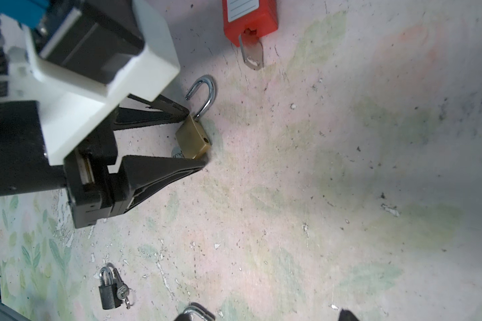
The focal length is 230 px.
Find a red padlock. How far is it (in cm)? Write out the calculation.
Position in the image: (250, 15)
Opposite edges: (223, 27), (277, 24)
Size in the image = √((277 - 223)² + (27 - 24)²) = 54 px
True size ≈ 4.2 cm
Distance from the camera = focal length · true size / size in the image = 230 · 4.2 / 54 = 17.9 cm
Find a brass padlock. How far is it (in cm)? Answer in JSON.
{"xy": [192, 138], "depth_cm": 21.4}
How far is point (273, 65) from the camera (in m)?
0.18
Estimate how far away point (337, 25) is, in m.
0.16
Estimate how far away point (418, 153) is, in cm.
14.2
